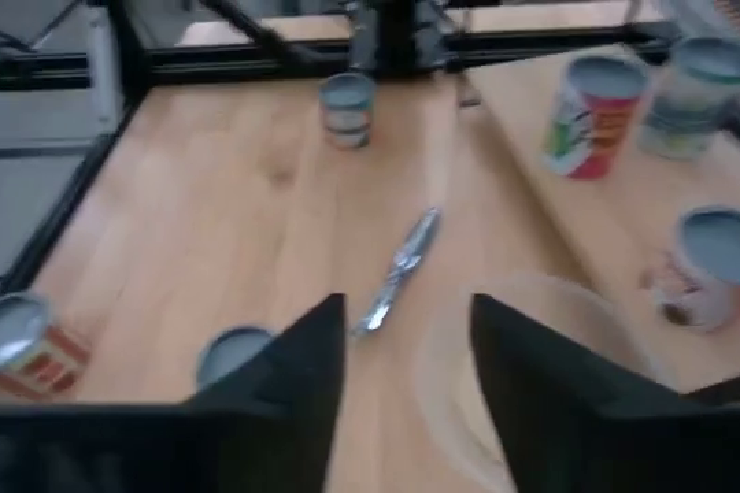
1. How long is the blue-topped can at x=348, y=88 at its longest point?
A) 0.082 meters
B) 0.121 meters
A) 0.082 meters
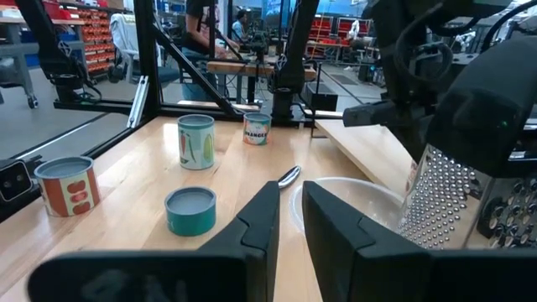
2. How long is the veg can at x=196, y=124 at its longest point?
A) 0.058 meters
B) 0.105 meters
B) 0.105 meters
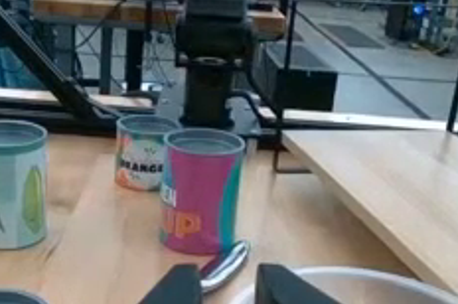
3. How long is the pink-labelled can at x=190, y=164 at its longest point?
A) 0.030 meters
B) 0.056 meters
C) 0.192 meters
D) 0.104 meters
D) 0.104 meters
